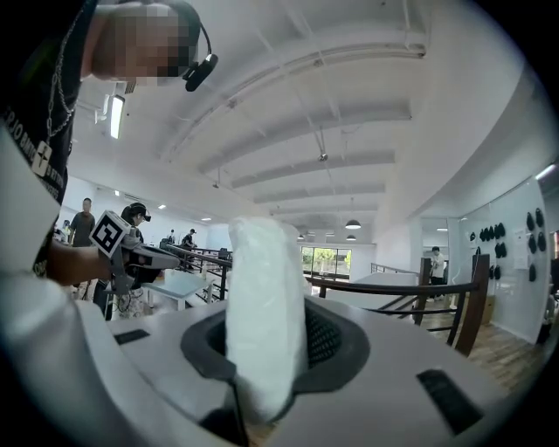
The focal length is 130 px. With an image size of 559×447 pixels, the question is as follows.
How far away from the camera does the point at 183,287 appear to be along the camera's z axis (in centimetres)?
112.9

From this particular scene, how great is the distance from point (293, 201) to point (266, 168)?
208.4 centimetres

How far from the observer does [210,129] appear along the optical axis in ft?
7.269

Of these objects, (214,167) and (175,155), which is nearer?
(175,155)

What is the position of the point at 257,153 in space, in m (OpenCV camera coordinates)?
(-0.583, -1.834, 3.117)

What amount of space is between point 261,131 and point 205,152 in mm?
1684

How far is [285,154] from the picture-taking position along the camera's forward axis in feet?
10.335

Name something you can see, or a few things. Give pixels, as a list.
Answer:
- tissue (263, 305)

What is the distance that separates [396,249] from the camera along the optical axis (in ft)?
10.067

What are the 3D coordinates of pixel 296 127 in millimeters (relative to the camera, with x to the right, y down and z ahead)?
(323, -1894, 2205)

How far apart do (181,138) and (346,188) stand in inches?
194.95

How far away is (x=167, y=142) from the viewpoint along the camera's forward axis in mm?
2206

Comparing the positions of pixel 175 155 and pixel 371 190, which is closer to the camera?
pixel 175 155

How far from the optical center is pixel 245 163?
3590mm

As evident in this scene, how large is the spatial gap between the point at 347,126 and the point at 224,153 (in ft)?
9.570

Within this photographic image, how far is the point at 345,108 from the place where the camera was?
5.469ft

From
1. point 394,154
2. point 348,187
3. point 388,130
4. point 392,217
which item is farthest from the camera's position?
point 348,187

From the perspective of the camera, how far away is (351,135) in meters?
2.227
